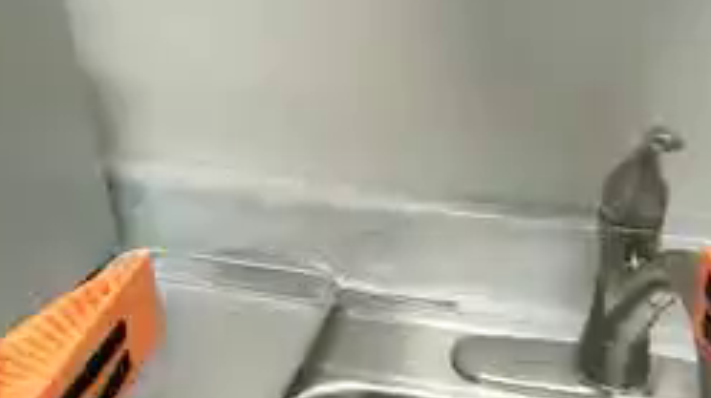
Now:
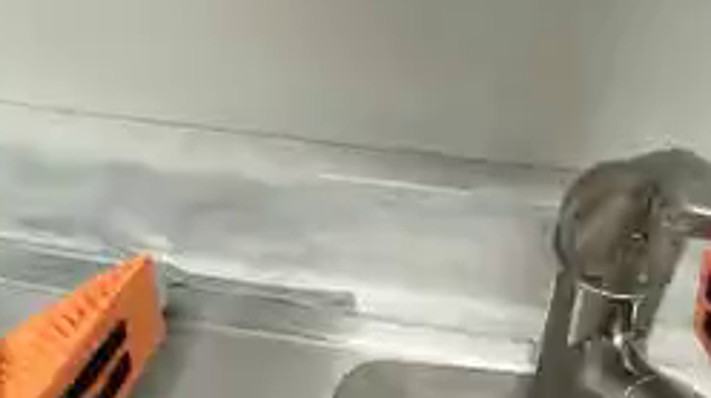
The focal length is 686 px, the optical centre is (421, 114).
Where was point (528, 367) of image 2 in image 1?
[578, 332]
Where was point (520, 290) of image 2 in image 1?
[569, 292]
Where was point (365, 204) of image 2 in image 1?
[471, 230]
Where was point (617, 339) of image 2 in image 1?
[635, 263]
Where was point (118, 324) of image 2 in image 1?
on the gripper
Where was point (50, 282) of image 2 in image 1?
[254, 285]
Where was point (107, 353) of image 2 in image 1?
on the gripper
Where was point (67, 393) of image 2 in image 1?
on the gripper
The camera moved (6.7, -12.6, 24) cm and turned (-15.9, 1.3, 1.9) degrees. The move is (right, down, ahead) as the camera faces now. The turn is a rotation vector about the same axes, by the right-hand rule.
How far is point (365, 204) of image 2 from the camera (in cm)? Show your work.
Match in image 1: (471, 230)
Lens distortion: small
With the camera's turn undone = (471, 230) rotated by (15.9, -1.3, -1.9) degrees = (456, 37)
Parallax in y = 37 - 204 = -167 px
Pixels from centre = 37 - 114 = -77 px
Depth = (focal length * move down - pixels from centre * move ahead) / parallax = (686 * (-12.6) - (-77) * 24) / (-167) = (-8643.6 - (-1848)) / (-167) = -6795.6 / (-167) = 40.7 cm
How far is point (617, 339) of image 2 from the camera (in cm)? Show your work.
Match in image 1: (635, 263)
Lens distortion: small
With the camera's turn undone = (635, 263) rotated by (15.9, -1.3, -1.9) degrees = (616, 63)
Parallax in y = 63 - 339 = -276 px
Pixels from centre = 63 - 114 = -51 px
Depth = (focal length * move down - pixels from centre * move ahead) / parallax = (686 * (-12.6) - (-51) * 24) / (-276) = (-8643.6 - (-1224)) / (-276) = -7419.6 / (-276) = 26.9 cm
